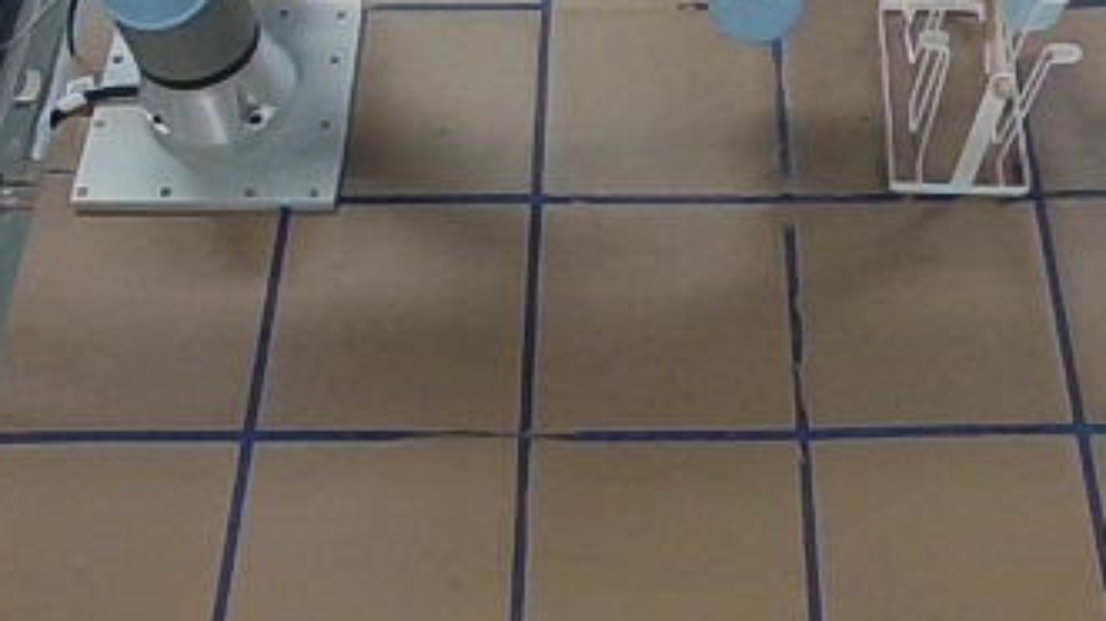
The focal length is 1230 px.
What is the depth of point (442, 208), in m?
1.179
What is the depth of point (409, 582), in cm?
100.1
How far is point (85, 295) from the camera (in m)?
1.130
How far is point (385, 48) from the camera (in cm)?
127.2
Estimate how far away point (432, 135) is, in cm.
122.1
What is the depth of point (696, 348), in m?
1.105
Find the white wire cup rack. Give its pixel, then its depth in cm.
(950, 121), 120.5 cm
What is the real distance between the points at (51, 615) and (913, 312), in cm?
76.8
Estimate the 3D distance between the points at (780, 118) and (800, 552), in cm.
43.6
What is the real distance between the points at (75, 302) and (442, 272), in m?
0.334
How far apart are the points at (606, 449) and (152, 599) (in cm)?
38.6
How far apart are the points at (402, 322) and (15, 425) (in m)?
0.340
